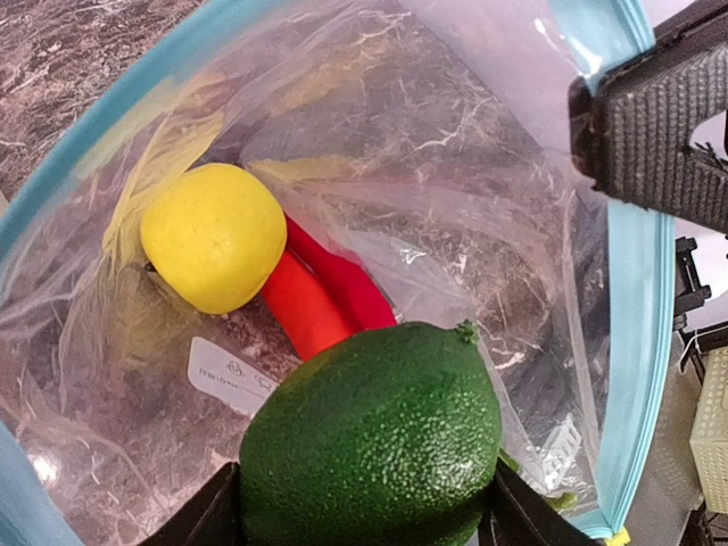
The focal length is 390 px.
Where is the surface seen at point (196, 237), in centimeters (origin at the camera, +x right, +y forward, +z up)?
(-7.5, 17.4, 1.8)

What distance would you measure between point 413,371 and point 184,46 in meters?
0.390

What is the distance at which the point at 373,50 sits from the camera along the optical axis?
0.412 m

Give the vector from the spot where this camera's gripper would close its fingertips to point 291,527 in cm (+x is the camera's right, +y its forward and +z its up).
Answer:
(-1.5, -2.5, 0.3)

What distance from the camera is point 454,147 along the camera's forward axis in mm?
402

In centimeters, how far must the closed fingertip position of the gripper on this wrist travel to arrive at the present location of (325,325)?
11.6

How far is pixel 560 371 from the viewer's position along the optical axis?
356 mm

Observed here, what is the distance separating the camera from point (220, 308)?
0.190 meters

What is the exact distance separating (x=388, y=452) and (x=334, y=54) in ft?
1.384

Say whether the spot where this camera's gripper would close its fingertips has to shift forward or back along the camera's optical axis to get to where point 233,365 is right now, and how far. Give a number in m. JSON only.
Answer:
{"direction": "forward", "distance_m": 0.159}

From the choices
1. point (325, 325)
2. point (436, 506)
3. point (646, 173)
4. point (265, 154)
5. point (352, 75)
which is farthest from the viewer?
point (352, 75)

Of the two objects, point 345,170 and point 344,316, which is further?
point 345,170

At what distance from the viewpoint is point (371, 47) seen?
0.412 meters

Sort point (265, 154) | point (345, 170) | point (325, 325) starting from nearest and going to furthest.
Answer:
point (325, 325) → point (265, 154) → point (345, 170)

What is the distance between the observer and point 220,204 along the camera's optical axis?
181 millimetres

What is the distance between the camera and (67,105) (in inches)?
10.08

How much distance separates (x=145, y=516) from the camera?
194 millimetres

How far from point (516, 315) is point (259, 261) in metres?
0.267

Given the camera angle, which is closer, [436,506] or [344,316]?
[436,506]

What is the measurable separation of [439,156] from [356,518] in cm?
37.5

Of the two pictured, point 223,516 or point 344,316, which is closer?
point 223,516

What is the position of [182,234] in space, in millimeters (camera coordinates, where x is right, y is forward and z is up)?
(-82, 173, 19)

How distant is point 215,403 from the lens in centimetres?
23.9

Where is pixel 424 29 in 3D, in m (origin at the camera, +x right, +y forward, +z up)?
(0.101, 0.474, 0.349)

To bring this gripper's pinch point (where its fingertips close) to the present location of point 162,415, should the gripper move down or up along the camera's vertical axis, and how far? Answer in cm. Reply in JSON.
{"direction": "down", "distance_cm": 3.8}
